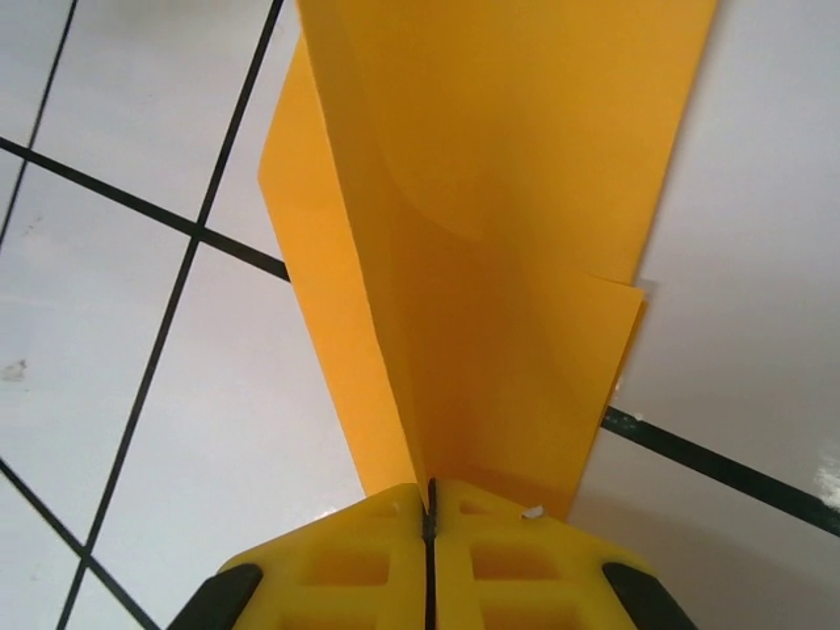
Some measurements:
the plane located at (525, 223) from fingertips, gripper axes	18 millimetres right, then 45 millimetres up, then 28 millimetres forward
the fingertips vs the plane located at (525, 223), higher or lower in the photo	lower
